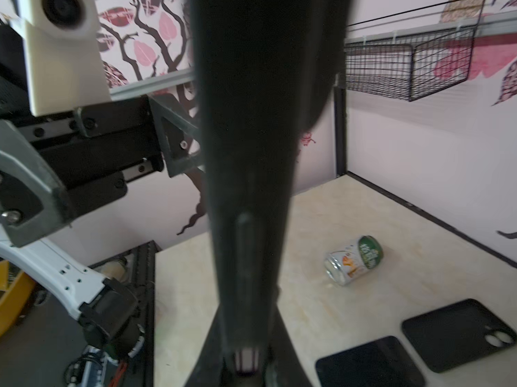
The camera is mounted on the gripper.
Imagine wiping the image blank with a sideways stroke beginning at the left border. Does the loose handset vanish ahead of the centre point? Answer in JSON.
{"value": "no"}
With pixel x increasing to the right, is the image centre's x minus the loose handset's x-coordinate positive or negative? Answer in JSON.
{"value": "negative"}
